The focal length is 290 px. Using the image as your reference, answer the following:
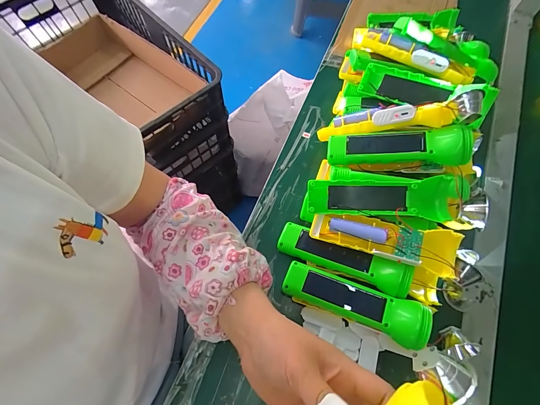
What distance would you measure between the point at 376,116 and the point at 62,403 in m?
0.404

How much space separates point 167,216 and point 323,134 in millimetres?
233

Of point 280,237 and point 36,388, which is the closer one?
point 36,388

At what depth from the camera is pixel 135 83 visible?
875 mm

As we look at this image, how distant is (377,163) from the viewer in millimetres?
365

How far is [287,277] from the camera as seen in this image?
1.150ft

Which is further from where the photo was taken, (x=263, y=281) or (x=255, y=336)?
(x=263, y=281)

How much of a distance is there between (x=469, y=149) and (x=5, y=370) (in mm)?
449

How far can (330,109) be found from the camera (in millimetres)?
460

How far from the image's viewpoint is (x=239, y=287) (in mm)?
283

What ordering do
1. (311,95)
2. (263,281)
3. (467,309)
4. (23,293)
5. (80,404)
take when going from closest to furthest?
(23,293) → (80,404) → (263,281) → (467,309) → (311,95)

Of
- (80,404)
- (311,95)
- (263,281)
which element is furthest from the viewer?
(311,95)

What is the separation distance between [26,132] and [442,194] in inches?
15.07

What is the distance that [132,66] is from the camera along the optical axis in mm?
839

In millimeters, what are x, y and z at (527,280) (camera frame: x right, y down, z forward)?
(360, 110, 403)

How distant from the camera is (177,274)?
1.034 feet

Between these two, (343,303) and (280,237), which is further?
(280,237)

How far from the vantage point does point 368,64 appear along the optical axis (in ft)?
1.307

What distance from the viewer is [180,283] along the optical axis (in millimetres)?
316

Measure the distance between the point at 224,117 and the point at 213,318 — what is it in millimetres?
573

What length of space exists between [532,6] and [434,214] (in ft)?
1.641

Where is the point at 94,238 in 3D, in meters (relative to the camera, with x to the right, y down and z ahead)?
(-0.140, 0.029, 0.230)

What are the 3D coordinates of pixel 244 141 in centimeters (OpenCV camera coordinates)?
(-8.6, -20.9, 98.6)
